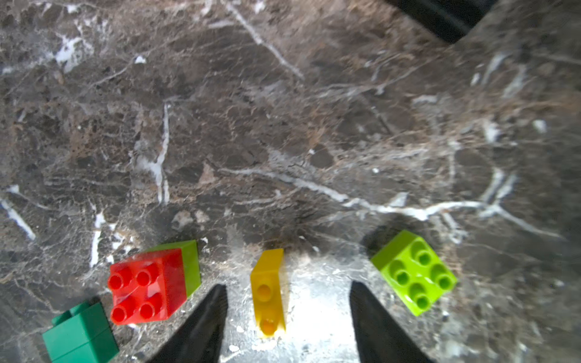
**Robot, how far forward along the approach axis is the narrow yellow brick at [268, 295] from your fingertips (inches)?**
The axial distance from the jaws to the narrow yellow brick at [268, 295] is 0.2 in.

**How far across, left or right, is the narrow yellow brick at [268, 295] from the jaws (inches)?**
The TCP must translate sideways to align with the narrow yellow brick at [268, 295], by 0.3 in left.

